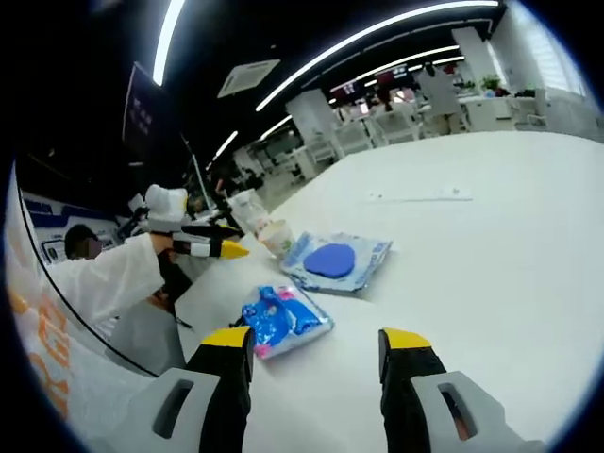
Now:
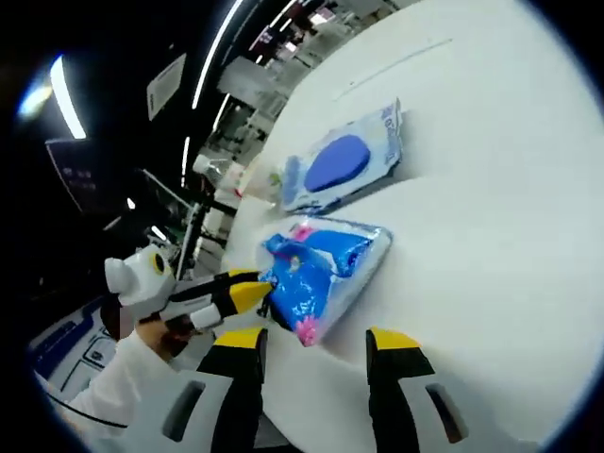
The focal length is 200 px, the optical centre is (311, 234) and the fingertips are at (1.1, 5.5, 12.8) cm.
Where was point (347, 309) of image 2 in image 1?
[289, 350]
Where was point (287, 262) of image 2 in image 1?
[267, 306]
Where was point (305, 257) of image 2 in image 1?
[280, 311]
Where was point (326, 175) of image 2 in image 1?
[319, 265]
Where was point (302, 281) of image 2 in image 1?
[272, 323]
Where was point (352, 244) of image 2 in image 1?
[309, 318]
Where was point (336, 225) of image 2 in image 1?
[307, 301]
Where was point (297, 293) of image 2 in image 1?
[265, 328]
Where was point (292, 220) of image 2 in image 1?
[283, 279]
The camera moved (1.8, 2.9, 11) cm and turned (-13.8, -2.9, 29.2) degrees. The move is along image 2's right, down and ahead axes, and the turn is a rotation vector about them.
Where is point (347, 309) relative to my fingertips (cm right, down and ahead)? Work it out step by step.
Match in image 1: (289, 350)
Lens distortion: too large to triangulate
Estimated depth ≈ 16.2 cm
Right of the camera ≈ 3.1 cm
Down from the camera ≈ 6.5 cm
From the fingertips = (right, down, depth) − fingertips = (3.1, 6.5, 16.2) − (1.1, 5.5, 12.8) = (2.0, 1.0, 3.4) cm
Is that point where the fingertips would close? no
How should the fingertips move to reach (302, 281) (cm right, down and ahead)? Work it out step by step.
Match in image 1: (272, 323)
Lens distortion: too large to triangulate
Estimated depth ≈ 17.4 cm
Right of the camera = (x − centre x) × depth ÷ focal length = (302 − 311) × 17.4 ÷ 200 = -0.8 cm
Down from the camera = (y − centre y) × depth ÷ focal length = (281 − 234) × 17.4 ÷ 200 = 4.1 cm
From the fingertips = (right, down, depth) − fingertips = (-0.8, 4.1, 17.4) − (1.1, 5.5, 12.8) = (-1.9, -1.4, 4.6) cm
Is that point where the fingertips would close? no
